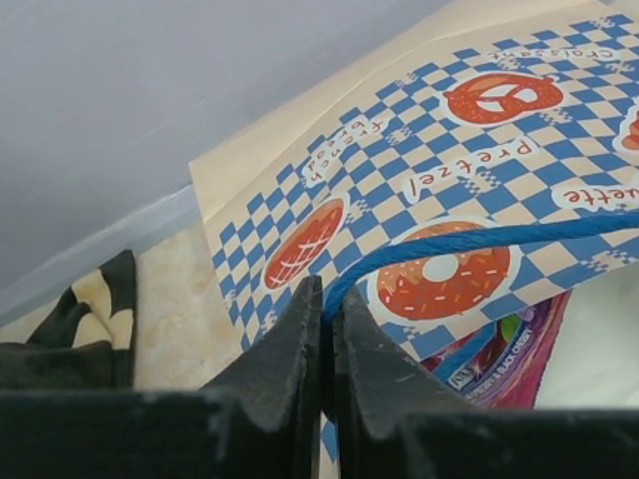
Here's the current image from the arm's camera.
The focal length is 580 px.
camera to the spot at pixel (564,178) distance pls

22.3 cm

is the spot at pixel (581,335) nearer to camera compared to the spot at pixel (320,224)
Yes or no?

no

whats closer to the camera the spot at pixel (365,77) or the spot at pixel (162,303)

the spot at pixel (365,77)

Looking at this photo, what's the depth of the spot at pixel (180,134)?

51.5 cm

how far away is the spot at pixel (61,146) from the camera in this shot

48.6 cm

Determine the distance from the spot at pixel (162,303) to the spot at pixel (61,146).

16.2 cm

